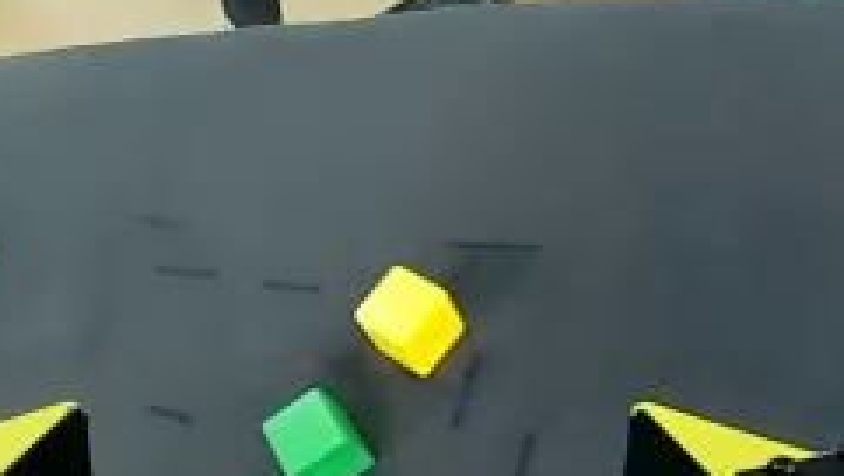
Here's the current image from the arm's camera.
In reality, the yellow cube @ <411, 320> is 4.2 cm wide.
From the viewpoint of this photo, the green cube @ <316, 446> is 27.4 cm away.
From where the picture was taken, the yellow cube @ <411, 320> is about 29.7 cm away.
